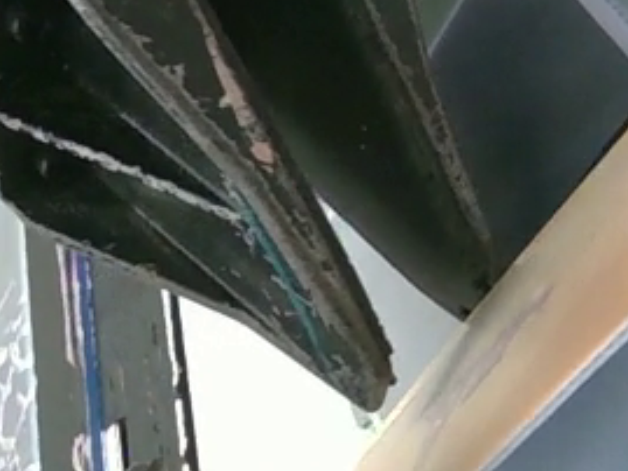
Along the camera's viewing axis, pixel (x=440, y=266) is 17.3 cm out.
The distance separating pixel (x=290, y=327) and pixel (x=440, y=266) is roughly 2.9 cm.
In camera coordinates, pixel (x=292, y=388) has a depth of 24.6 cm.
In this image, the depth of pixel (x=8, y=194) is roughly 18.0 cm.
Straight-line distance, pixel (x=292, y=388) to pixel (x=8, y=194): 9.4 cm.
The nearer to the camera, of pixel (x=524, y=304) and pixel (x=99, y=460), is pixel (x=524, y=304).
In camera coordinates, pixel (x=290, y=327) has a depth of 16.2 cm.
